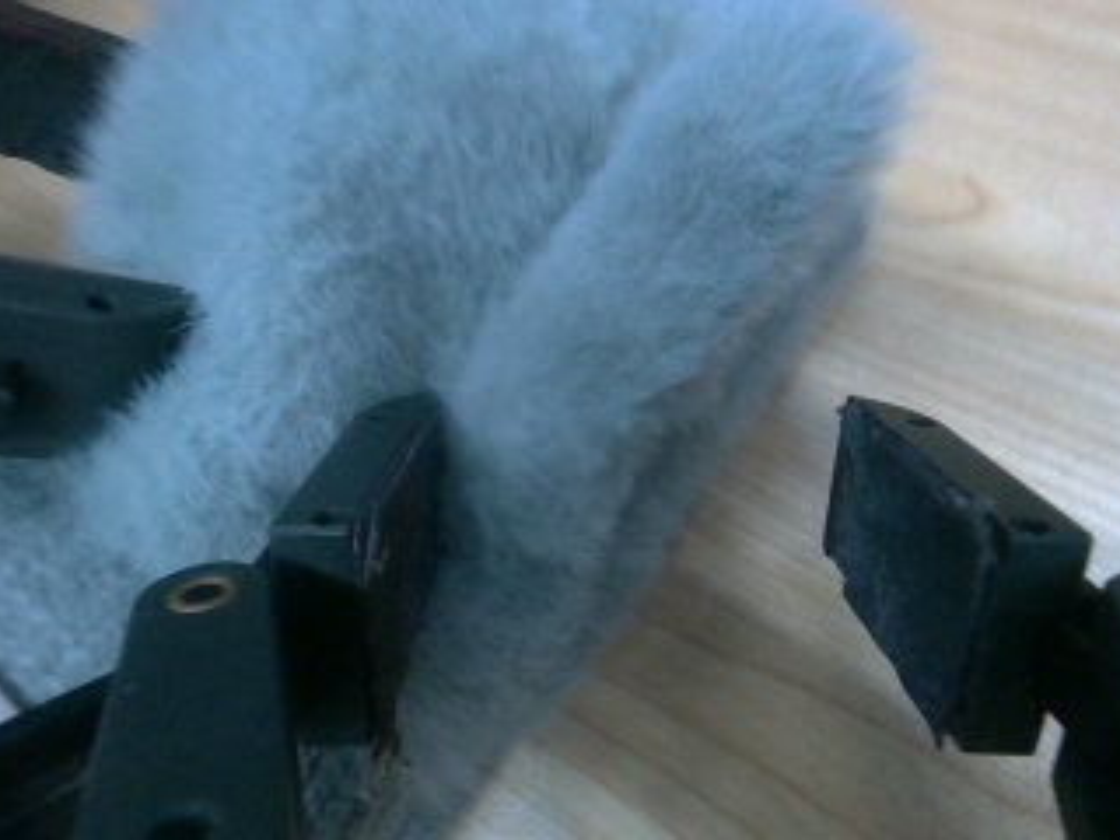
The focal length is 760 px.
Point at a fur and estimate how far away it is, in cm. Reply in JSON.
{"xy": [505, 201], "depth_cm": 12.1}
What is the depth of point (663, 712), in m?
0.123
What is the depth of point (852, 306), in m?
0.143
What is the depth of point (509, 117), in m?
0.122
